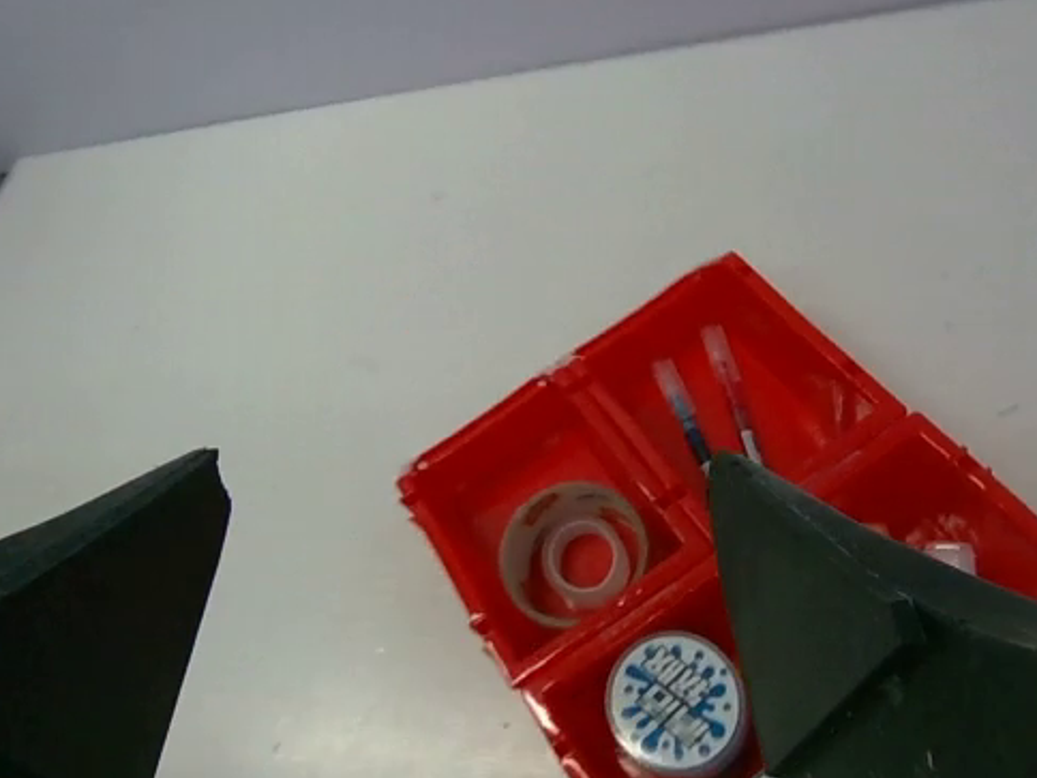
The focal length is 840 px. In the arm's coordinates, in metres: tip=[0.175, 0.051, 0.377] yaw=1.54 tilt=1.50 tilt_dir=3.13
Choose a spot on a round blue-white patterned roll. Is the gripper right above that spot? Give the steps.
Round blue-white patterned roll: pixel (675, 695)
Where the gripper would land: (696, 763)
Gap right in the picture: about -0.006 m
Gap up in the picture: about 0.029 m
Picture right, in the arm's axes = (cos(yaw), sin(yaw)) = (cos(1.54), sin(1.54)) = (0.031, 1.000)
Picture up, in the arm's axes = (-sin(yaw), cos(yaw)) = (-1.000, 0.031)
Move = gap right * picture right + gap up * picture up = -0.006 * (0.031, 1.000) + 0.029 * (-1.000, 0.031) = (-0.029, -0.005) m
Goal = tip + move = (0.175, 0.051) + (-0.029, -0.005) = (0.146, 0.046) m
Distance to move = sqrt((-0.029)^2 + (-0.005)^2) = 0.029 m
Lined up (within 0.02 m)? 0.029 >= 0.02, so no
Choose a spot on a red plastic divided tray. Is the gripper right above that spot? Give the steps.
Red plastic divided tray: pixel (594, 421)
Where the gripper would land: (696, 763)
Gap right in the picture: about -0.032 m
Gap up in the picture: about 0.174 m
Picture right, in the arm's axes = (cos(yaw), sin(yaw)) = (cos(1.54), sin(1.54)) = (0.031, 1.000)
Picture up, in the arm's axes = (-sin(yaw), cos(yaw)) = (-1.000, 0.031)
Move = gap right * picture right + gap up * picture up = -0.032 * (0.031, 1.000) + 0.174 * (-1.000, 0.031) = (-0.175, -0.027) m
Goal = tip + move = (0.175, 0.051) + (-0.175, -0.027) = (0.000, 0.024) m
Distance to move = sqrt((-0.175)^2 + (-0.027)^2) = 0.177 m
Lined up (within 0.02 m)? 0.177 >= 0.02, so no
